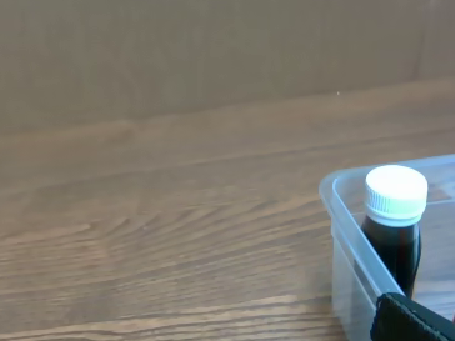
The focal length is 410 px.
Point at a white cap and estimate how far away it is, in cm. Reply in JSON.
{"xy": [395, 181], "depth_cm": 21.2}
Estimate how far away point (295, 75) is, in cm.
59.9
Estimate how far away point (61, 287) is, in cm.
33.4
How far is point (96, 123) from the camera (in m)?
0.620
